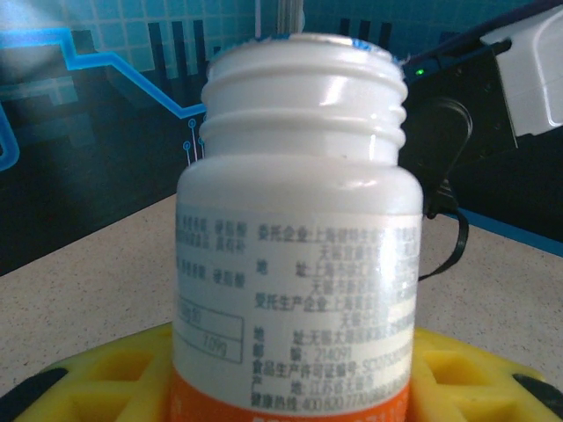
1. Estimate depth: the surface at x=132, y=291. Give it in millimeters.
455
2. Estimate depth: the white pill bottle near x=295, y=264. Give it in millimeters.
47
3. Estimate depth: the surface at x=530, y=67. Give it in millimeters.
172
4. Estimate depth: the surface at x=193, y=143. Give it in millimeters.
662
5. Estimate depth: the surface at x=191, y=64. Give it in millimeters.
596
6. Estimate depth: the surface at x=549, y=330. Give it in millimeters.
424
